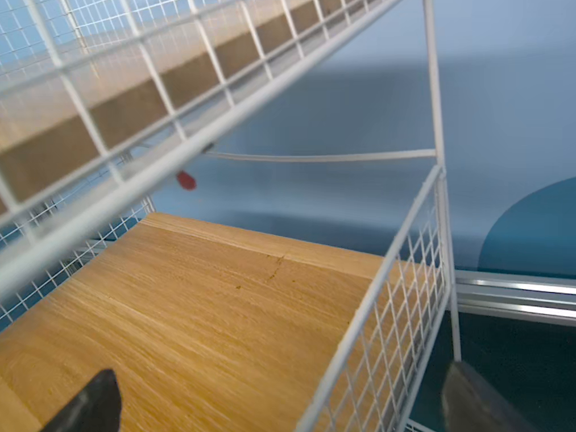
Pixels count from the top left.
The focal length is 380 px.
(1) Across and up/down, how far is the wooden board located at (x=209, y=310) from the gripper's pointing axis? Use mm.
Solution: Go 42 mm to the left and 106 mm down.
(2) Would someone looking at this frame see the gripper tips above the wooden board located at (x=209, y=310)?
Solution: No.
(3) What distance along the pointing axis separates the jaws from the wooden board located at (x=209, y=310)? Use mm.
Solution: Something like 127 mm.
